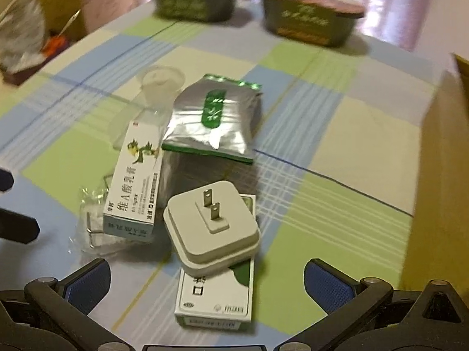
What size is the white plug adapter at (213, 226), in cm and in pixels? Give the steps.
True size ~ 6.1 cm
Opposite edges: (172, 242), (250, 212)
Size in pixels = sqrt((250 - 172)**2 + (242 - 212)**2) = 84 px
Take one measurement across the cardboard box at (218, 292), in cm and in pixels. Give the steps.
True size ~ 5.5 cm
Opposite edges: (177, 290), (252, 294)
Size in pixels = sqrt((252 - 177)**2 + (294 - 290)**2) = 75 px
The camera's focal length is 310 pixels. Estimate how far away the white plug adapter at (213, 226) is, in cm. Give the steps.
Depth = focal length * true size / size in pixels = 310 * 6.1 / 84 = 22.5 cm
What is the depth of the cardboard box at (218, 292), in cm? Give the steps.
Depth = focal length * true size / size in pixels = 310 * 5.5 / 75 = 22.7 cm
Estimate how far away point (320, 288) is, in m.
0.11
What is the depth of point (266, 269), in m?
0.26
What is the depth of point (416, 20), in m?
1.01
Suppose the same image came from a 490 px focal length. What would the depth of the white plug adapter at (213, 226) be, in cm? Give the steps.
Depth = focal length * true size / size in pixels = 490 * 6.1 / 84 = 35.6 cm
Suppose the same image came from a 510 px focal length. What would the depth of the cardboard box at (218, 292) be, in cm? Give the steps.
Depth = focal length * true size / size in pixels = 510 * 5.5 / 75 = 37.4 cm
